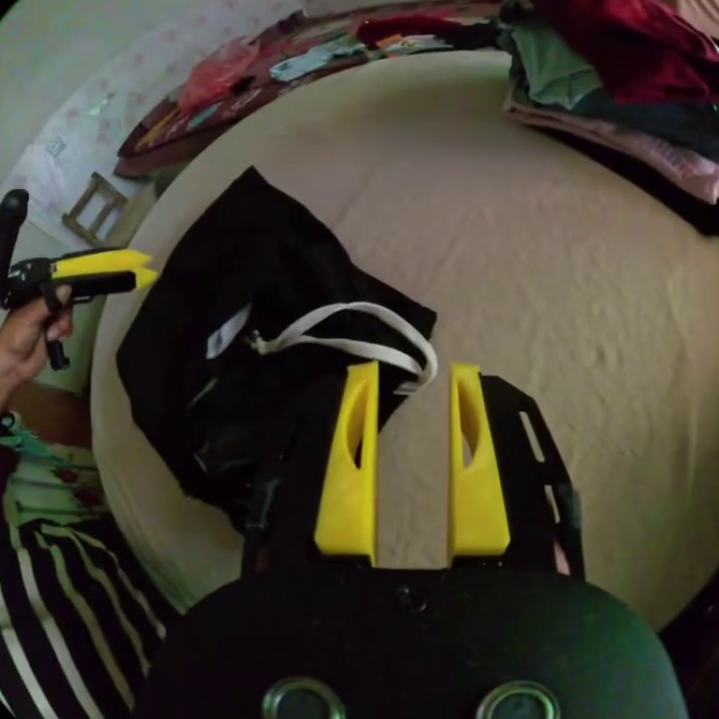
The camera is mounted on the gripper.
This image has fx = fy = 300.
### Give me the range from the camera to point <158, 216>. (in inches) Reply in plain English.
The z-distance from the camera to point <158, 216> is 21.5 in.

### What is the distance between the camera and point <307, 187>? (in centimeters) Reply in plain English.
Relative to the camera, point <307, 187> sits at a depth of 38.3 cm.

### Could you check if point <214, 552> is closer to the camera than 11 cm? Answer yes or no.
No

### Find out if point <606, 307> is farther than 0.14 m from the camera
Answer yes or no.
Yes

